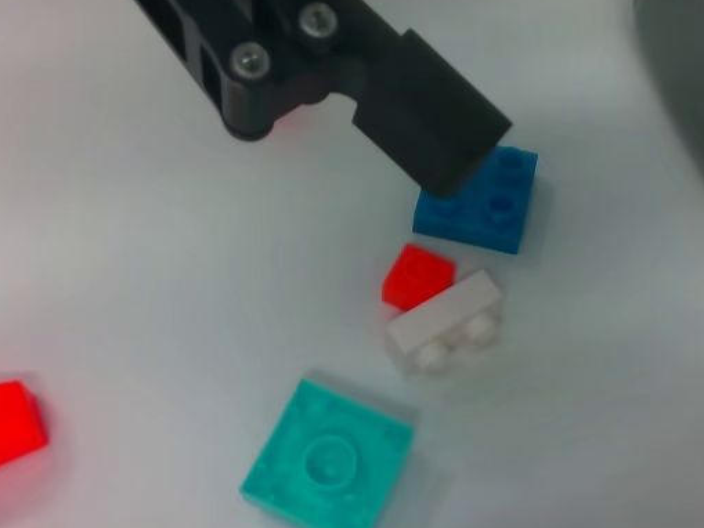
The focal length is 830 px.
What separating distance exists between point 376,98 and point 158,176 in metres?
0.129

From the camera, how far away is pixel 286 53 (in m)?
0.139

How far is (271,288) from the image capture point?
9.35 inches

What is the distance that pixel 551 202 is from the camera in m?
0.250

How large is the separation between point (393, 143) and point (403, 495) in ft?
0.321

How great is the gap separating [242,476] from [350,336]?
4.6cm

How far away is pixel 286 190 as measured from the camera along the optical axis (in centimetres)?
25.5

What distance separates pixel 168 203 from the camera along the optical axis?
0.253 m

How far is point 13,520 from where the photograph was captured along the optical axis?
0.207 metres

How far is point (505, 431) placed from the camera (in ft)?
0.703

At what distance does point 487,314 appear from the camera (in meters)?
0.221

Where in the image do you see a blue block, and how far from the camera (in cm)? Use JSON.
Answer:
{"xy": [482, 201], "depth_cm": 23.9}

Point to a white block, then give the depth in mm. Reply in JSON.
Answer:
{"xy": [446, 326], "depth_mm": 215}

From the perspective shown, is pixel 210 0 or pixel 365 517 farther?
pixel 365 517

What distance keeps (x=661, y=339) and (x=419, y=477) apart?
0.077 meters

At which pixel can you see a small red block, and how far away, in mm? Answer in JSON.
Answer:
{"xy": [418, 277], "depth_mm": 227}

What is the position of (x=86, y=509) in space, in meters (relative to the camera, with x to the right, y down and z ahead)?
(-0.064, 0.059, 0.208)

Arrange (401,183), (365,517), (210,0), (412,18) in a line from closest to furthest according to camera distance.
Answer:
(210,0)
(365,517)
(401,183)
(412,18)

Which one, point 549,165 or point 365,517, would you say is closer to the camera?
point 365,517

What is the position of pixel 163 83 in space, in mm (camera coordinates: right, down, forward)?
(-61, -59, 277)
